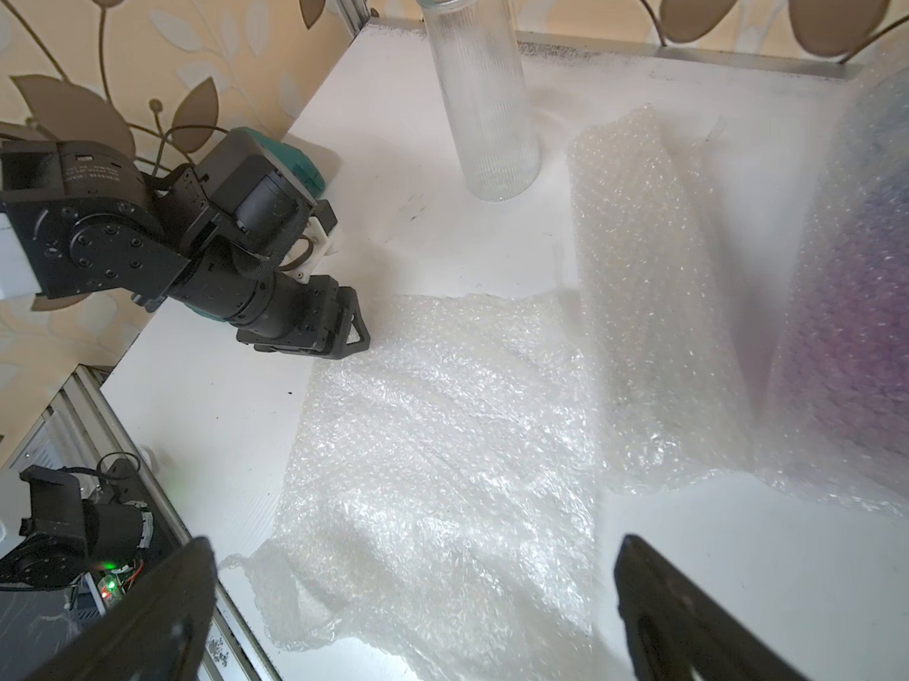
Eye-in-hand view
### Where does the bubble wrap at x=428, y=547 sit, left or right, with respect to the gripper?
Right.

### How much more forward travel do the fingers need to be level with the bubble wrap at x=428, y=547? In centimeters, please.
17.1 cm.

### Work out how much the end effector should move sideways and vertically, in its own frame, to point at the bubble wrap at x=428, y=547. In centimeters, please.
1.9 cm to the right, 21.9 cm down.

